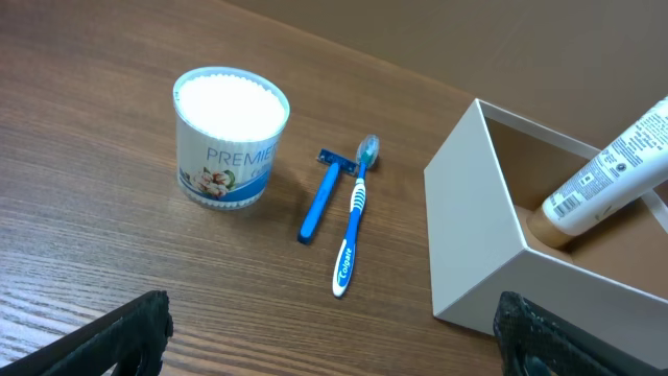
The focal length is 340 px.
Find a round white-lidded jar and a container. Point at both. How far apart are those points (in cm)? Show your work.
Round white-lidded jar: at (231, 104), depth: about 24.0 cm
Container: at (223, 166), depth: about 23.7 cm
Difference in the image plane: about 4.4 cm
Depth difference = 24.0 - 23.7 = 0.3 cm
Total distance = sqrt(difference in the image plane^2 + depth difference^2) = sqrt(4.4^2 + 0.3^2) = 4.4 cm
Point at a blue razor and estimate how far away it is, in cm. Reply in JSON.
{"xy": [330, 158], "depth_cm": 35.0}
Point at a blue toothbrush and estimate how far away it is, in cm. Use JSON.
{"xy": [370, 146], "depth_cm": 36.2}
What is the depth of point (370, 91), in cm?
49.4
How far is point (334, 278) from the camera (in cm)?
25.8
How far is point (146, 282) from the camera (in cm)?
21.7
